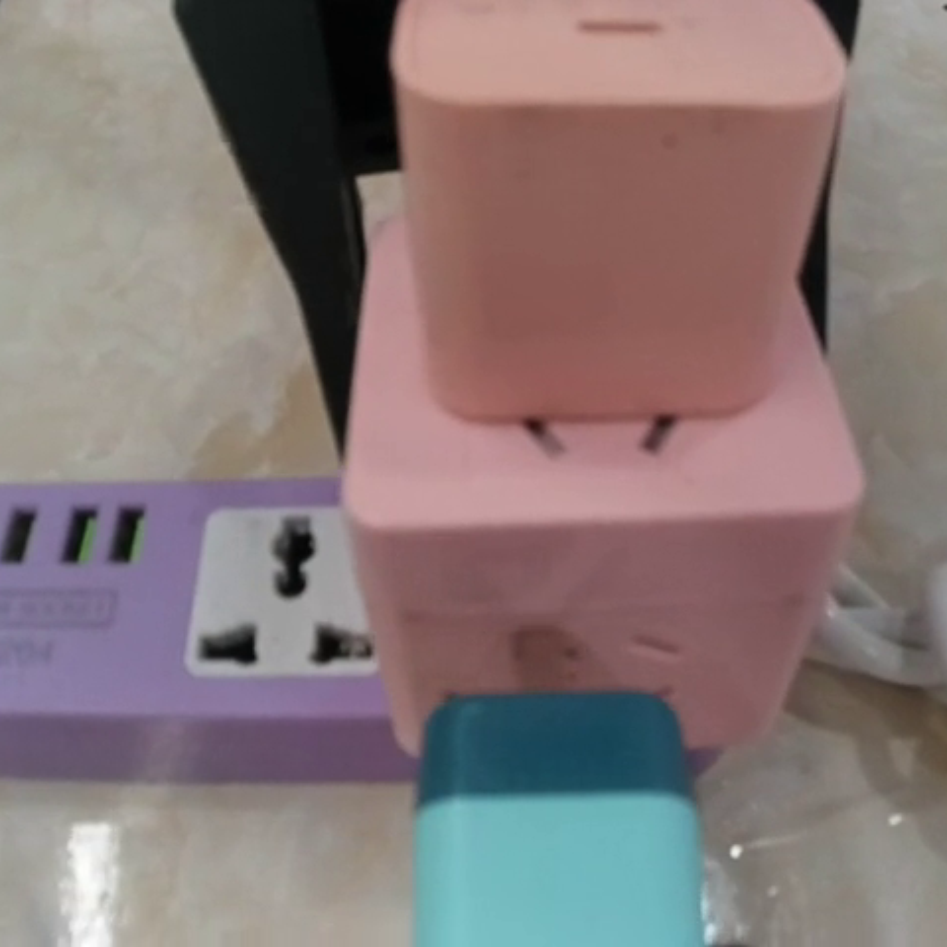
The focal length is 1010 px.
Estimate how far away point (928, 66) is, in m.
0.351
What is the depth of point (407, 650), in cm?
11.4
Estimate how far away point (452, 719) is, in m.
0.096
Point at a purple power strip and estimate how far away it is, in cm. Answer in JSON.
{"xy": [56, 679], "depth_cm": 16.4}
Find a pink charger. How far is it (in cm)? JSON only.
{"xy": [511, 557], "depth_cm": 10.5}
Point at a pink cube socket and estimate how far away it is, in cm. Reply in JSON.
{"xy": [618, 156], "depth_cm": 8.7}
